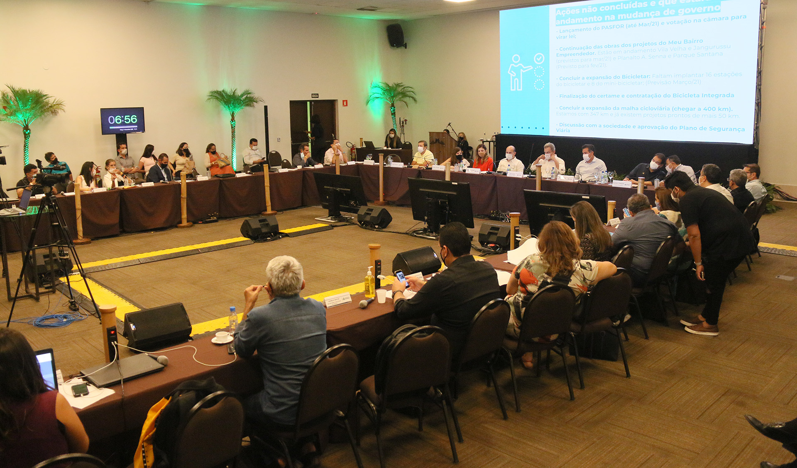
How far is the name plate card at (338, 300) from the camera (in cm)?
393.7
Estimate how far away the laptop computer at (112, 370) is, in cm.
296.5
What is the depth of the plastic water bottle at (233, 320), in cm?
355.1
